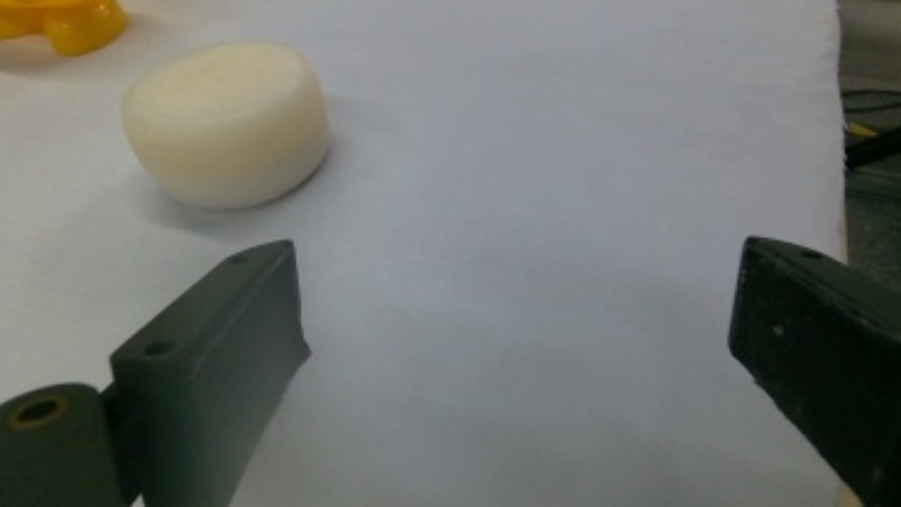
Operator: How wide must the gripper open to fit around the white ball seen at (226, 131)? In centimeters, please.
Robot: 6 cm wide.
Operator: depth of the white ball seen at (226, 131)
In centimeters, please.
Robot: 17 cm, roughly.
